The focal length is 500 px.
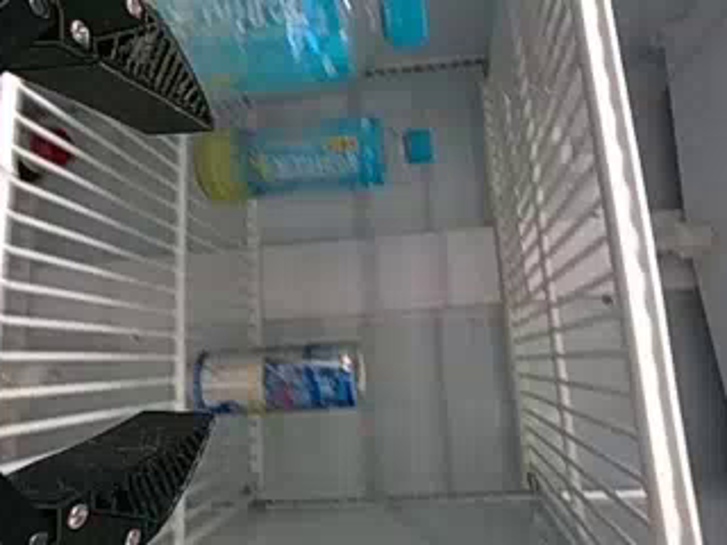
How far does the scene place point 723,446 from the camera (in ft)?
1.502

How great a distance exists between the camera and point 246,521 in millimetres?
451

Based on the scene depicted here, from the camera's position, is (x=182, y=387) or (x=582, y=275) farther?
(x=582, y=275)

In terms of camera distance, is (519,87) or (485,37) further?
(485,37)

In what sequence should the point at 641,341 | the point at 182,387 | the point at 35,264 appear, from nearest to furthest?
the point at 641,341
the point at 182,387
the point at 35,264

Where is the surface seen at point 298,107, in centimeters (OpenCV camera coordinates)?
(-7.8, -20.0, 60.1)

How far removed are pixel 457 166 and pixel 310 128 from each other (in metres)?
0.213

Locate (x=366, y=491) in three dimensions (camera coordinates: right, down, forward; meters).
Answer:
(0.004, 0.228, 0.513)

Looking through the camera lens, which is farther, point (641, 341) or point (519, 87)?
point (519, 87)

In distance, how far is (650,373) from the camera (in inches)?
6.92

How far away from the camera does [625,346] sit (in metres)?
0.183

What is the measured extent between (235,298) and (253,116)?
0.226 meters

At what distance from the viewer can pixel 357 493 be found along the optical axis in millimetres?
512

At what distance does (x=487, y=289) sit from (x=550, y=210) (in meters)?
0.201

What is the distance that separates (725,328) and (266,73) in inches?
17.92

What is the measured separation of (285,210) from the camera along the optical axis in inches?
23.25

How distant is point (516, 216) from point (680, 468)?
28.9cm

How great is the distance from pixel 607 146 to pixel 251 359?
28.8cm

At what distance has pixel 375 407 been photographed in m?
0.529

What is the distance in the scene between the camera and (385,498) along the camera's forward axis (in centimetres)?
49.3

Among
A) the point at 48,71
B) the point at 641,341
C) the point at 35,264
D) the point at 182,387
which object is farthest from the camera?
the point at 35,264

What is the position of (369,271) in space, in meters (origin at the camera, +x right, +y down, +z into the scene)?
(0.007, -0.001, 0.543)

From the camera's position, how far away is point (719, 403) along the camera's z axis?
46.5 cm
